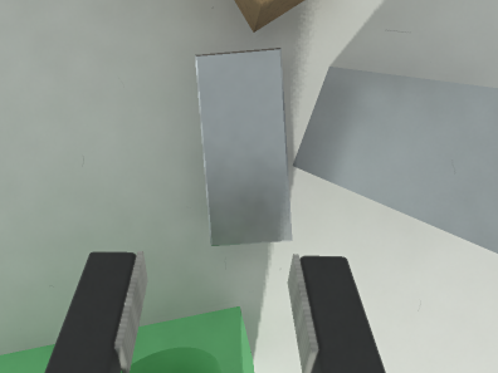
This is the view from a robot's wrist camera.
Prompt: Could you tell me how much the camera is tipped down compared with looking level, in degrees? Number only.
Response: 79

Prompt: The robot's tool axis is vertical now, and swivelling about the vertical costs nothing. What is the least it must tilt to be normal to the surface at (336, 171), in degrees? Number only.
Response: 51

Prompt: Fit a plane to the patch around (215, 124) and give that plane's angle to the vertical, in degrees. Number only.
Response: 90

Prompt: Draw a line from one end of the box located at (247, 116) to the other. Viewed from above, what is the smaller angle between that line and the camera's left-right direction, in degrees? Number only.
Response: 86

